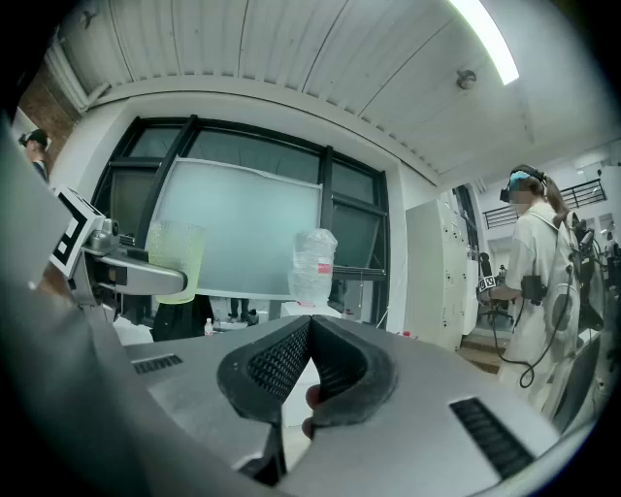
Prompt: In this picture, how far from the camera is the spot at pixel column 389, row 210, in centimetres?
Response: I'd estimate 182.5 centimetres.

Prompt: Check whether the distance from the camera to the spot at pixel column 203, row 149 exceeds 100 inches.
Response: No

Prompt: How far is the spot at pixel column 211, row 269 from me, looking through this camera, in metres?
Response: It's about 1.160 metres away.

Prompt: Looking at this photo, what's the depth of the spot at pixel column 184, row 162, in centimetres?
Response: 112.5 centimetres from the camera.

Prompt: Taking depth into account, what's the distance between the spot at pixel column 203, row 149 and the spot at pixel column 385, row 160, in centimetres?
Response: Just about 233.9 centimetres.

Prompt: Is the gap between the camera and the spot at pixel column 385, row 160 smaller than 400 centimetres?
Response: Yes

